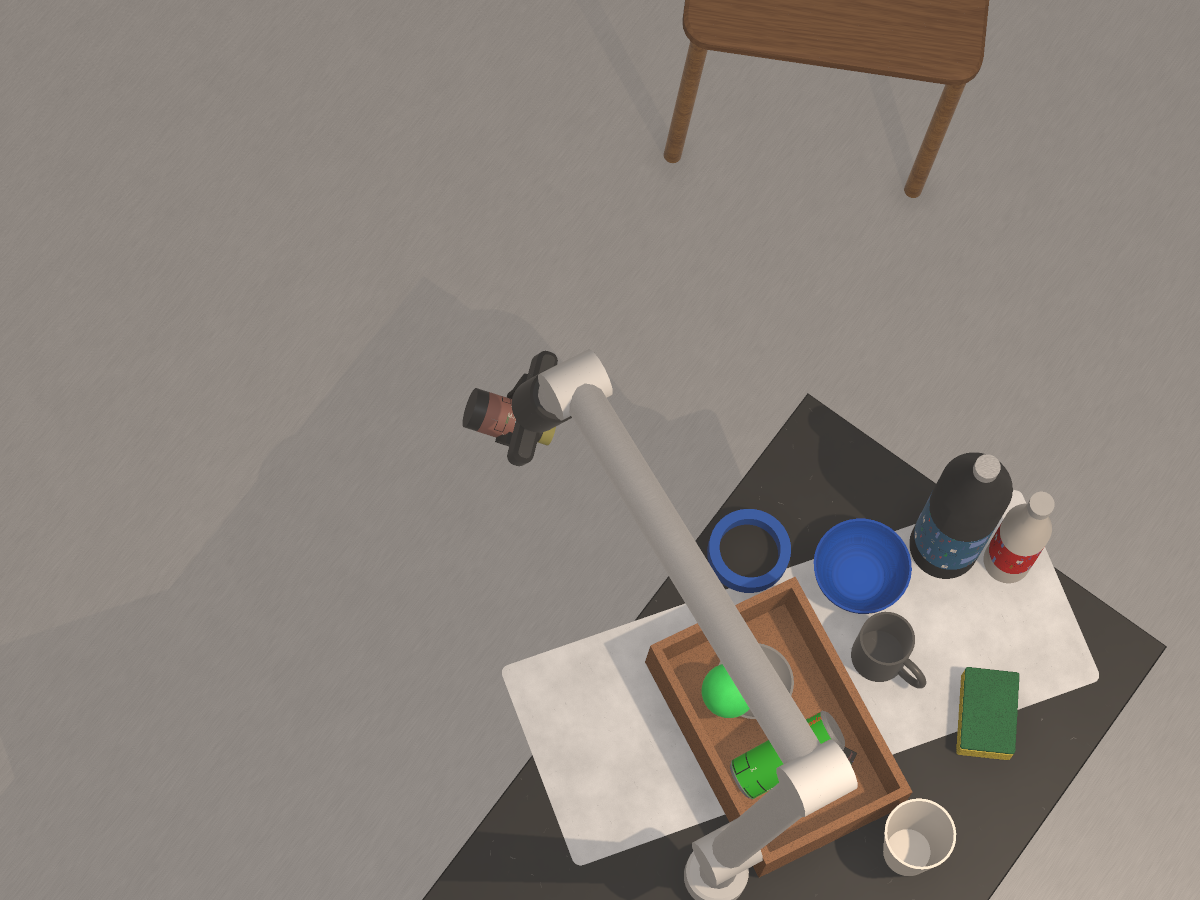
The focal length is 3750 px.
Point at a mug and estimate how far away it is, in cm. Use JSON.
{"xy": [886, 650], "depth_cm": 462.2}
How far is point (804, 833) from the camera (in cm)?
454.1
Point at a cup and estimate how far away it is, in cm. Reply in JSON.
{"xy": [918, 837], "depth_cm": 454.9}
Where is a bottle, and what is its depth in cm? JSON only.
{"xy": [1020, 539], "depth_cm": 452.3}
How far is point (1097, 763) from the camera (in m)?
5.581
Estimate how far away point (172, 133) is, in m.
5.790
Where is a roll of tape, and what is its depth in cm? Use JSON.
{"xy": [757, 521], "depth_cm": 464.8}
